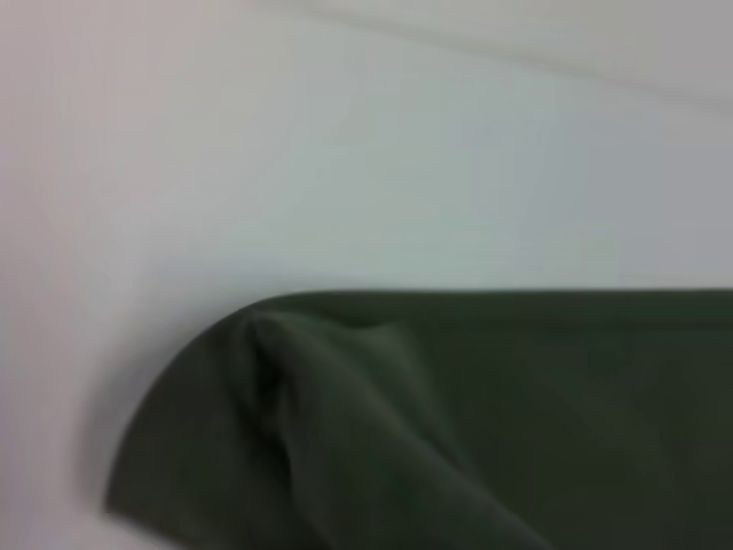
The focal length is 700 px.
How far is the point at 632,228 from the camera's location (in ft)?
1.32

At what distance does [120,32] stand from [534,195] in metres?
0.22

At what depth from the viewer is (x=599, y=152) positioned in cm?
41.1

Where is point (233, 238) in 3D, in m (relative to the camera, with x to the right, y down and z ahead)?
(-0.052, -0.017, 0.291)

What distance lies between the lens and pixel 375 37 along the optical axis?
36.3cm

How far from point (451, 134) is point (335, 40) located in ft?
0.25

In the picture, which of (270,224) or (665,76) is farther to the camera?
(665,76)

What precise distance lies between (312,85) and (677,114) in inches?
10.36

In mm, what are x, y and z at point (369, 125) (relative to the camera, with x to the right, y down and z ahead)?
(5, -75, 340)

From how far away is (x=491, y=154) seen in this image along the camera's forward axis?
0.37 meters

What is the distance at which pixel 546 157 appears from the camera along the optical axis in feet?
1.27

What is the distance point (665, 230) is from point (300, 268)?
23.6cm

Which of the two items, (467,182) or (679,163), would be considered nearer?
(467,182)

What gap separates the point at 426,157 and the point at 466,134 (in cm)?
3.3

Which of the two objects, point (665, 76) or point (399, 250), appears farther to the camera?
point (665, 76)

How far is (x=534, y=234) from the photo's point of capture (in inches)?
14.22

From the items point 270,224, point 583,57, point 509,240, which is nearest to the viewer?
point 270,224

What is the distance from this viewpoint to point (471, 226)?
0.34 m

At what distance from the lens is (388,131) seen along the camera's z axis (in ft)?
1.13

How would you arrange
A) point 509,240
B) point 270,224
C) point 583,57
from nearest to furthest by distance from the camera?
point 270,224, point 509,240, point 583,57

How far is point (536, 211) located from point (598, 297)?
56 millimetres

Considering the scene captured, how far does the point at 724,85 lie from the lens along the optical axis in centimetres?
50.1

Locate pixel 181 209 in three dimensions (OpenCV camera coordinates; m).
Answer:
(-0.072, -0.029, 0.286)
